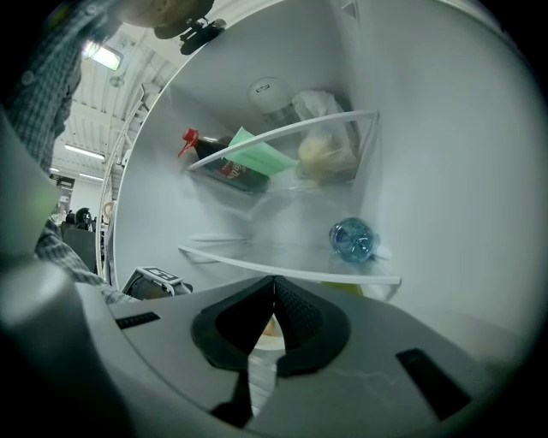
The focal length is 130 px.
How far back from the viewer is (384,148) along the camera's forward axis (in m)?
0.134

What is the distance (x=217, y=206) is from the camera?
0.380 m

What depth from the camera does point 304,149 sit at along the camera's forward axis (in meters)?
0.266

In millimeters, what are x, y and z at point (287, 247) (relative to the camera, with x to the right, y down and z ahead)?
(39, 109, 443)

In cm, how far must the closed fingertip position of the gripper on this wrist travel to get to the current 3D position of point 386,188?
18.9

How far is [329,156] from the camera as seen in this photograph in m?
0.248

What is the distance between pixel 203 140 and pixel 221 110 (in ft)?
0.528

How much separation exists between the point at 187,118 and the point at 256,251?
0.495 m

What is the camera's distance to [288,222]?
1.472 ft

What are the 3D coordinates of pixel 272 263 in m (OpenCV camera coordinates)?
(-0.012, 0.174, 0.457)

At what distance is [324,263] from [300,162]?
0.307 metres

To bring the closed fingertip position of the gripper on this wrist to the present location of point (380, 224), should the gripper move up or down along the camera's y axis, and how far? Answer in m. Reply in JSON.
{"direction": "up", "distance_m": 0.040}

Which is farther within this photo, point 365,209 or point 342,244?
point 365,209

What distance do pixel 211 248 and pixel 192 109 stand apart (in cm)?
41.7

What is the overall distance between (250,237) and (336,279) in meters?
0.415

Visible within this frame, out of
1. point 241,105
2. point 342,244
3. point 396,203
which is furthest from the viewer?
point 241,105

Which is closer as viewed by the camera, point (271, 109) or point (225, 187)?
point (271, 109)

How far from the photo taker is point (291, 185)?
45.5 cm

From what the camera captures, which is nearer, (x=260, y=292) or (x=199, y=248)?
(x=260, y=292)

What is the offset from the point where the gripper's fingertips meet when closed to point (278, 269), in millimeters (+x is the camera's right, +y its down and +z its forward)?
(10, 14, 52)

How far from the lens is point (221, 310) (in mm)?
54

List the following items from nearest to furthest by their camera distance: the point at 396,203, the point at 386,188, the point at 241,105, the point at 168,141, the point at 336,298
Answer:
the point at 336,298 < the point at 396,203 < the point at 386,188 < the point at 168,141 < the point at 241,105

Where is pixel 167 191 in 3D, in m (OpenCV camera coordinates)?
(-0.252, -0.059, 0.247)

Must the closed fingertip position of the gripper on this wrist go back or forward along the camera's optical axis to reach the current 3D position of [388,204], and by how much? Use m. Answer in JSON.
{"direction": "forward", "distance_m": 0.039}

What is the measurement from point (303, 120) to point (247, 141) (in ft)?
0.581

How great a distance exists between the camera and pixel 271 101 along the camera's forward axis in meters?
0.289

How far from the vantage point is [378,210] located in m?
0.179
